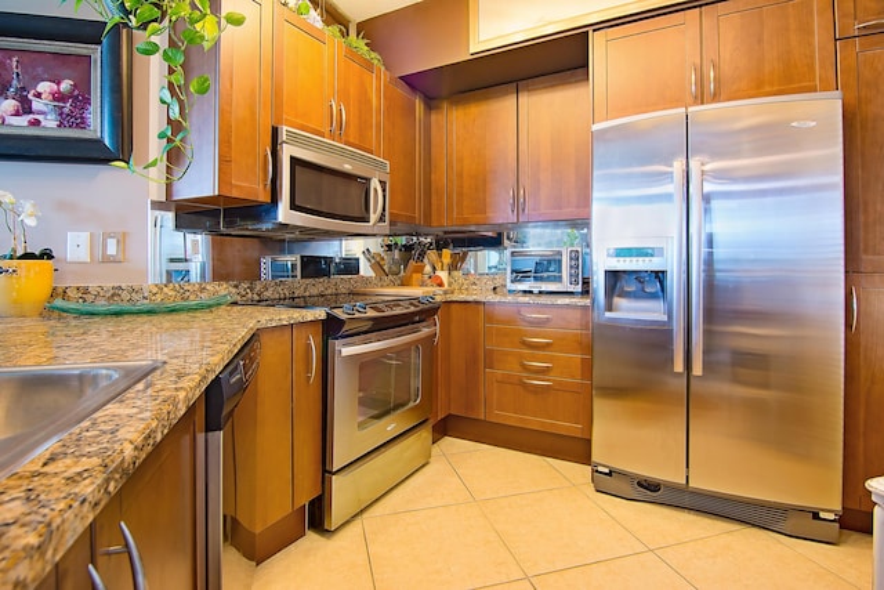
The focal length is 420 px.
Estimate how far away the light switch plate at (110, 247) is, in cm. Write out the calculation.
Endpoints: (112, 231), (112, 262)
True span: about 11.6 cm
Apparent span = 262 - 231 = 31 px
Depth = focal length * true span / apparent span = 420 * 11.6 / 31 = 157.2 cm
